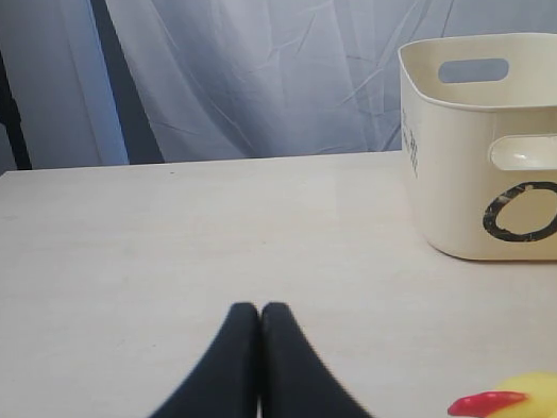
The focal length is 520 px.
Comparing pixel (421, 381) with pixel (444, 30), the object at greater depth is pixel (444, 30).
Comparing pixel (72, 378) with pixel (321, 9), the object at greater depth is pixel (321, 9).
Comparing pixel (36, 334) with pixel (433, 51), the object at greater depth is pixel (433, 51).
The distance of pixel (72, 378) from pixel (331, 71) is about 59.5cm.
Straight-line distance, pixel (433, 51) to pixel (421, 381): 38.4cm.
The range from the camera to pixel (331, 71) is 81.3cm.
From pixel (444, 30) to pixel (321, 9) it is 17.7cm.
